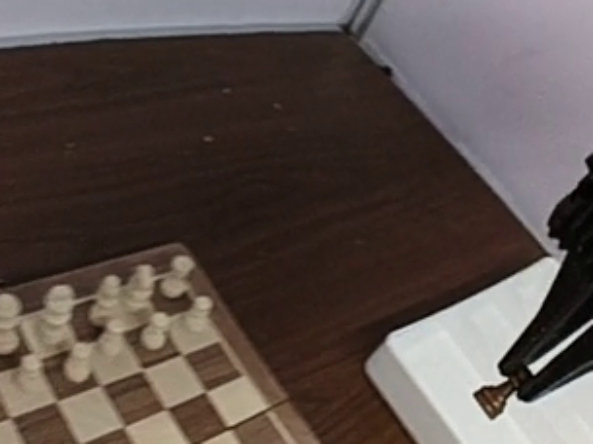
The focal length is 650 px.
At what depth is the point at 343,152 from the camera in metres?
0.695

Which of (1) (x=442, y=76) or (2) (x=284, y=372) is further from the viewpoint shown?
(1) (x=442, y=76)

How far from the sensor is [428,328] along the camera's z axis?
1.749 feet

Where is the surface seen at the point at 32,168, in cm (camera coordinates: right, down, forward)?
(-21.6, -4.1, 50.5)

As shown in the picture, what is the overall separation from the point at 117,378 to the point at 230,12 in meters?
0.530

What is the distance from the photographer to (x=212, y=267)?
0.518 meters

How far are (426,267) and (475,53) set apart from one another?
0.349 metres

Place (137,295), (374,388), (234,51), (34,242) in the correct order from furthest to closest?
(234,51)
(374,388)
(34,242)
(137,295)

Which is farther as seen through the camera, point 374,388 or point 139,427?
point 374,388

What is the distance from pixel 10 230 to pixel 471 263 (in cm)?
44.2

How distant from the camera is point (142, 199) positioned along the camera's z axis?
0.534m

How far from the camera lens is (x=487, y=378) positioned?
0.547 metres

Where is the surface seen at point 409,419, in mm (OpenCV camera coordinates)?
(84, 152, 482)

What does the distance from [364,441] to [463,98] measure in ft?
1.754

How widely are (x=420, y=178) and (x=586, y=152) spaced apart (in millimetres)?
214

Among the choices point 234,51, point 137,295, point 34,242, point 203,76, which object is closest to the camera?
point 137,295

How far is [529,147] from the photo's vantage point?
794mm

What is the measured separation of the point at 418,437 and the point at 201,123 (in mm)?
354

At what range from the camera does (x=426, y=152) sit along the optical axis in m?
0.765

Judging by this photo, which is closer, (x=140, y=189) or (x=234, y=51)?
(x=140, y=189)

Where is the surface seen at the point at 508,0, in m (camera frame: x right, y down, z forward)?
(0.268, -0.280, 0.770)

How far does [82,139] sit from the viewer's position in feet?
1.806

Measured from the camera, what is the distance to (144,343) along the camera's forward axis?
416mm
